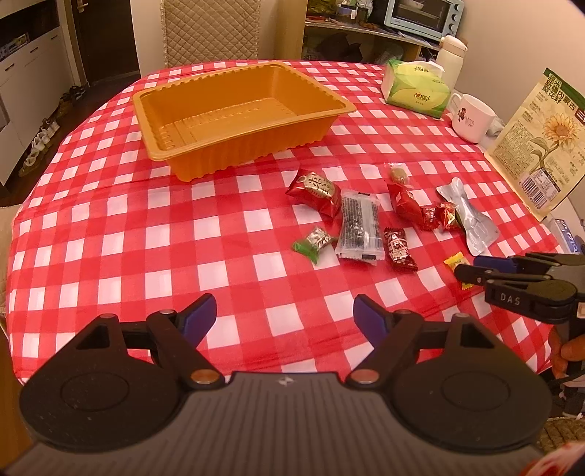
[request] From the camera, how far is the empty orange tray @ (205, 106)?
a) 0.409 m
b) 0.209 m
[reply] a
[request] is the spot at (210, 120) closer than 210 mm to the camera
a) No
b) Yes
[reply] a
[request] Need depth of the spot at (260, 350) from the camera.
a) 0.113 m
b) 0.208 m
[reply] b
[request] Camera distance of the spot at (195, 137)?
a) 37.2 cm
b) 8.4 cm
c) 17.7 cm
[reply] a
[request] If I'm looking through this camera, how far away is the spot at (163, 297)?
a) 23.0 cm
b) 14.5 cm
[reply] a
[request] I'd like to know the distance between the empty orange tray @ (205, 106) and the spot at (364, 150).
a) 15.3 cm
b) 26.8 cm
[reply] b
